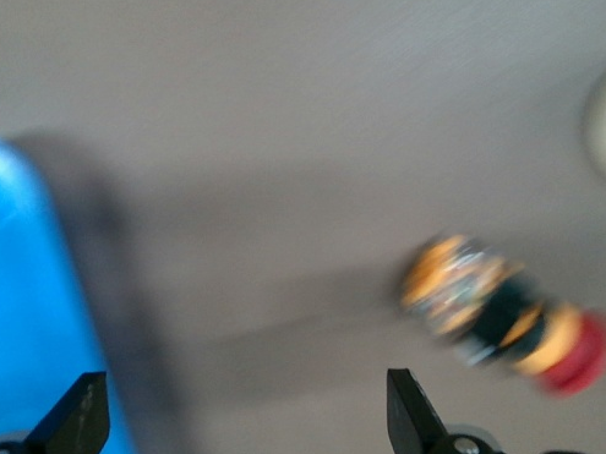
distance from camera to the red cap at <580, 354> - 198 mm.
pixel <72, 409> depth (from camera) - 123 mm.
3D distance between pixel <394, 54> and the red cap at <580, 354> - 146 mm.
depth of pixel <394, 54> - 205 mm.
